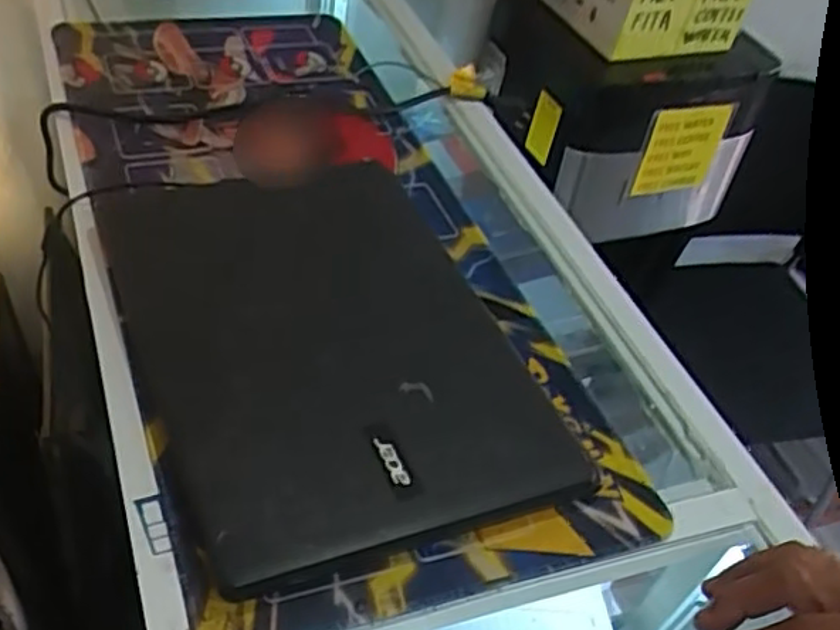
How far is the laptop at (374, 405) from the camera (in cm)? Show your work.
Edge pixels: (222, 181), (352, 569)
Real span ≈ 27.9 cm
Span in the image = √((352 − 222)² + (569 − 181)²) = 409 px
Focal length ≈ 800 px
Depth = focal length × real span / span in the image = 800 × 27.9 / 409 = 54.6 cm
